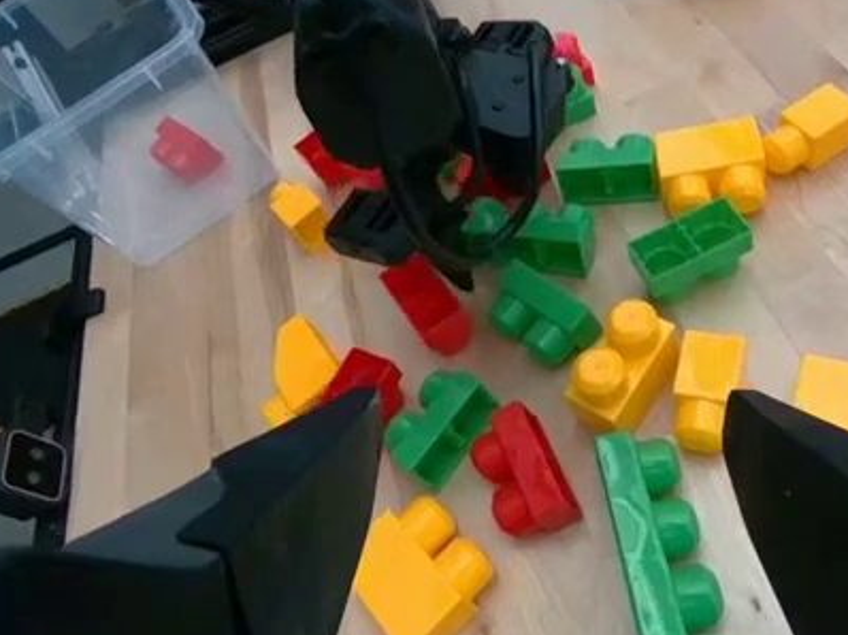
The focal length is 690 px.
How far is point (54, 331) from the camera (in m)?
0.559
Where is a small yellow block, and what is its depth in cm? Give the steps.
Pixel: (623, 369)
Edge pixels: (588, 422), (657, 317)
Size in pixels = √((657 - 588)² + (422 - 317)²) = 126 px
Real size ≈ 6.4 cm
Depth = focal length · real size / size in pixels = 690 · 6.4 / 126 = 35.0 cm
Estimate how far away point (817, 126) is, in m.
0.413
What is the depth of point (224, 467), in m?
0.073
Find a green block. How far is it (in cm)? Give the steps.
Pixel: (537, 312)
Edge pixels: (522, 340), (561, 290)
Size in pixels = √((561 - 522)² + (340 - 290)²) = 63 px
Real size ≈ 3.7 cm
Depth = focal length · real size / size in pixels = 690 · 3.7 / 63 = 40.5 cm
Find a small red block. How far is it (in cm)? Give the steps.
Pixel: (537, 508)
Edge pixels: (494, 417), (546, 531)
Size in pixels = √((546 - 494)² + (531 - 417)²) = 125 px
Real size ≈ 6.4 cm
Depth = focal length · real size / size in pixels = 690 · 6.4 / 125 = 35.3 cm
